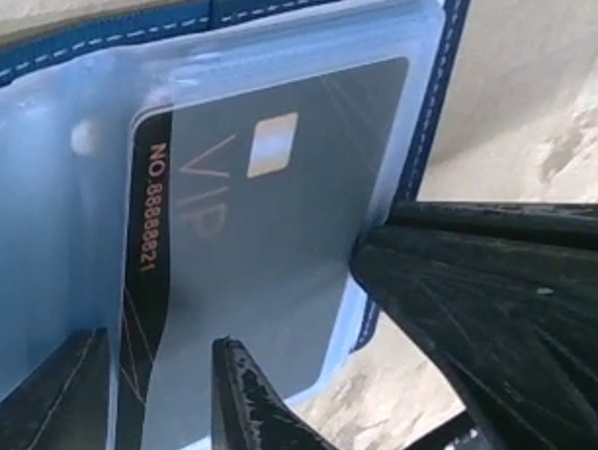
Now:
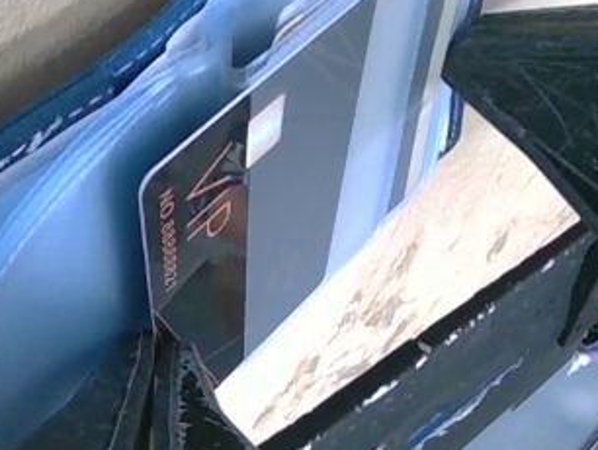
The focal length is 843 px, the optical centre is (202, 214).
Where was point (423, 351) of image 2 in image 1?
out of view
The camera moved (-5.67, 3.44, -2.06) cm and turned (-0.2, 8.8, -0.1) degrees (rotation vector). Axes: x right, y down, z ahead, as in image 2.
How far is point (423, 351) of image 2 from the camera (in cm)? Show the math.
In image 1: out of view, so can't triangulate
Estimated depth ~ 31.7 cm
